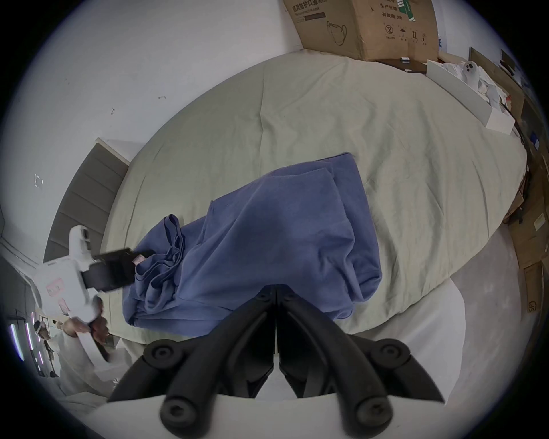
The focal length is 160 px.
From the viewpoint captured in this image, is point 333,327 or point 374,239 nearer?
point 333,327

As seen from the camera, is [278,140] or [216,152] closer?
[278,140]

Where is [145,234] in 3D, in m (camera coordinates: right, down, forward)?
(-0.315, 0.035, 0.314)

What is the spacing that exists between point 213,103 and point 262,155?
1.623 feet

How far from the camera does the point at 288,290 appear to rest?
0.09m

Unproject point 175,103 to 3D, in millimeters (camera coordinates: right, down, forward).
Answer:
(-630, -748, 735)

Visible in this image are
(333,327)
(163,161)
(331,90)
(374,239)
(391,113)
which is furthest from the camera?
(163,161)

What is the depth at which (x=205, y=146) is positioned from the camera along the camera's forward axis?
34.7 cm

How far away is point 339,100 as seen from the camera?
0.25 metres

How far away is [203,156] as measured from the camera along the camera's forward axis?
33.0 cm

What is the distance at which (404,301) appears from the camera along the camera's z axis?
4.42 inches

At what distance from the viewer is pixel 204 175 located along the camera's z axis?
0.965ft

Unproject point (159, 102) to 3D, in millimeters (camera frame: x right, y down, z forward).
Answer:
(-738, -754, 684)

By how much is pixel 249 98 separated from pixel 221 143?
204mm

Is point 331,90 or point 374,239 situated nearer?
point 374,239

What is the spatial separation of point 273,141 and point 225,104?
35.8cm

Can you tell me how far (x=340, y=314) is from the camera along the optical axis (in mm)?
129

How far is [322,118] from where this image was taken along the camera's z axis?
24.3 cm

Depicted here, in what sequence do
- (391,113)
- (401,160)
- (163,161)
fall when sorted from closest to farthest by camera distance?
(401,160)
(391,113)
(163,161)

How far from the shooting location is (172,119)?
73.8 cm

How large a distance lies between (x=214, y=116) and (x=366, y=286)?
1.856ft

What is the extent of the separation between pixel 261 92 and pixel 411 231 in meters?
0.50

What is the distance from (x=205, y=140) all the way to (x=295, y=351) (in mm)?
444
